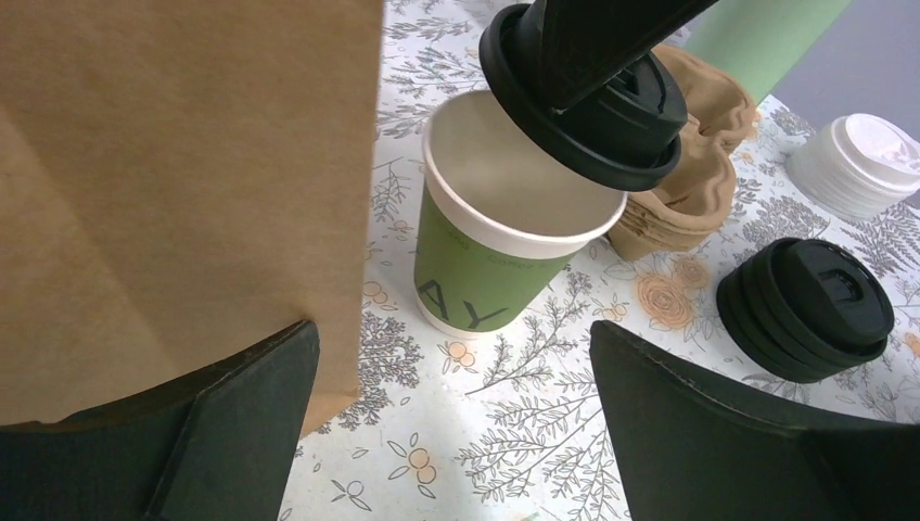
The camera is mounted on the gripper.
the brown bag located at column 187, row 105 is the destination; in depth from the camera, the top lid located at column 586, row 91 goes closer
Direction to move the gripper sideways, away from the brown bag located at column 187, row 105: right.
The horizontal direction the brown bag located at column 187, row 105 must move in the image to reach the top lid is right.
